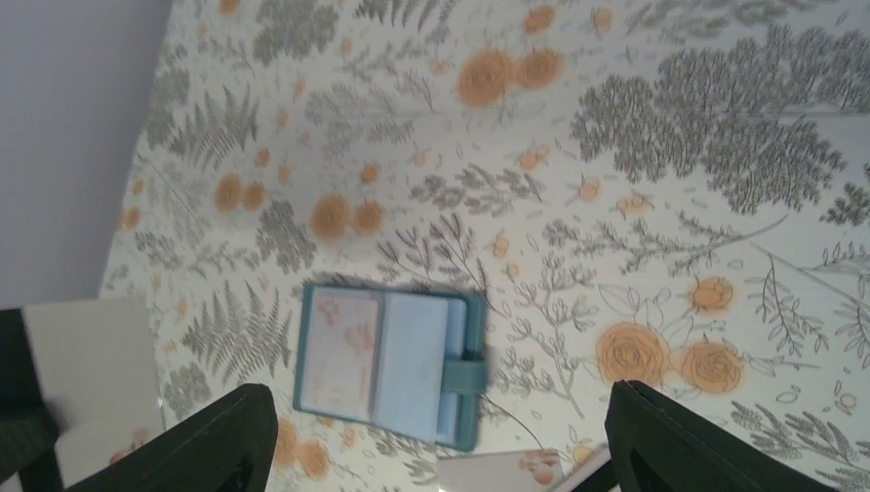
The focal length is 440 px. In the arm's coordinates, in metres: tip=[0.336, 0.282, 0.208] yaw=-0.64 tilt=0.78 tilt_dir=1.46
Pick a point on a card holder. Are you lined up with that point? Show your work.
Card holder: at (391, 366)
Going straight down, the gripper lands at: (598, 366)
Offset right in the picture ≈ -0.140 m
Offset up in the picture ≈ -0.002 m
Picture right, in the arm's axes = (cos(yaw), sin(yaw)) = (cos(-0.64), sin(-0.64)) = (0.802, -0.597)
Picture up, in the arm's axes = (-sin(yaw), cos(yaw)) = (0.597, 0.802)
Move = offset right × picture right + offset up × picture up = -0.140 × (0.802, -0.597) + (-0.002) × (0.597, 0.802) = (-0.113, 0.082) m
New position = tip + move = (0.336, 0.282) + (-0.113, 0.082) = (0.223, 0.364) m
Length of the move = √((-0.113)² + 0.082²) = 0.140 m
Lined up (within 0.02 m)? 0.140 ≥ 0.02, so no
